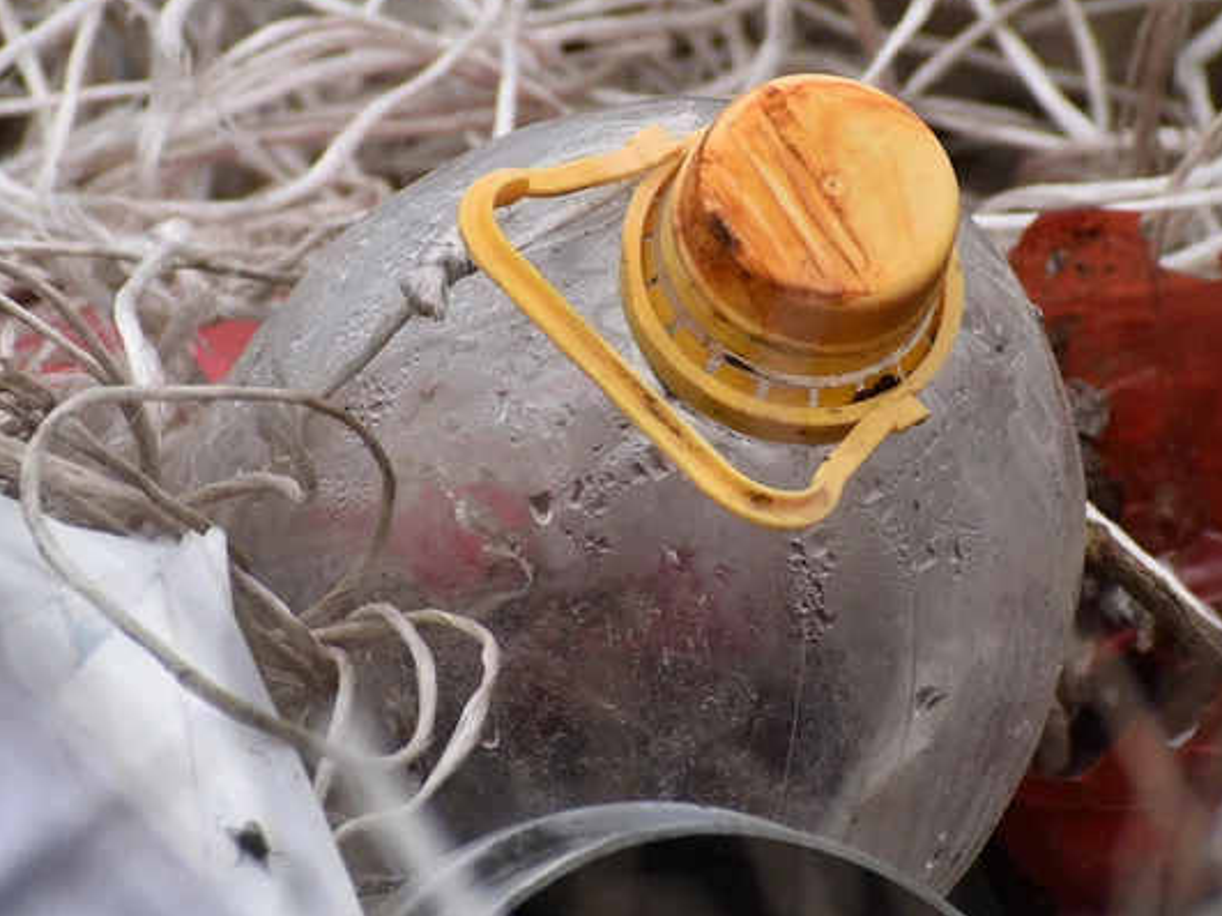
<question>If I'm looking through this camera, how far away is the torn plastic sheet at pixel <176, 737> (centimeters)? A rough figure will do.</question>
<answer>56 cm</answer>
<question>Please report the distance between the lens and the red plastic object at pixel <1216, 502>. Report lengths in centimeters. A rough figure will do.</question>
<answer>76 cm</answer>
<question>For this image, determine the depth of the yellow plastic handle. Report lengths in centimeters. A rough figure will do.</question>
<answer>60 cm</answer>
